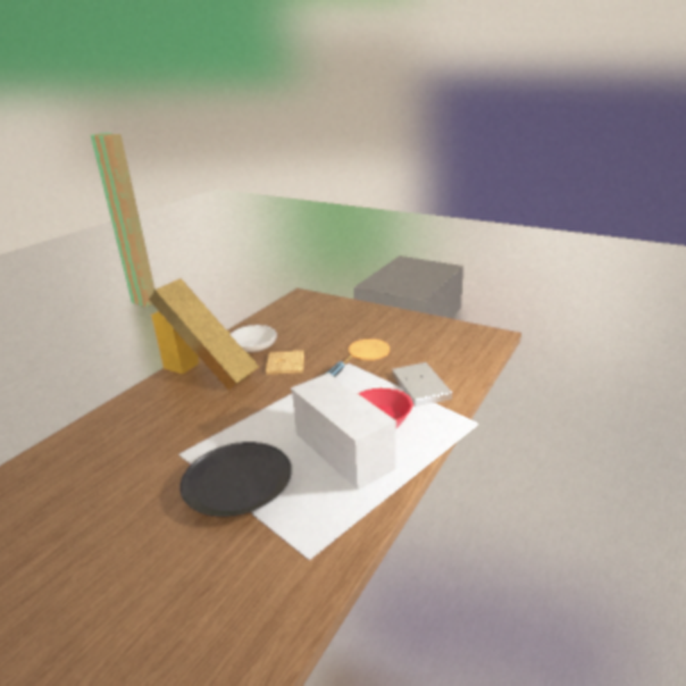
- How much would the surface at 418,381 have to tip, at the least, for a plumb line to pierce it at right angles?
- 0°
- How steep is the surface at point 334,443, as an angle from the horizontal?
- 90°
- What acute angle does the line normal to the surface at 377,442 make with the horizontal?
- 1°
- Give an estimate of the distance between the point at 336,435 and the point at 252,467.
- 17 cm
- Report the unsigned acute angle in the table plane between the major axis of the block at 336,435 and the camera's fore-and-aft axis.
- 33°
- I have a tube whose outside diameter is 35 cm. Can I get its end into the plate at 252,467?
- No
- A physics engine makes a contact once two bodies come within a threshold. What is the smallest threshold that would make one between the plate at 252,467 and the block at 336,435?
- 5 cm
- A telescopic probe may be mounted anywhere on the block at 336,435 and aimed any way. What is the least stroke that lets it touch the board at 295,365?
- 19 cm
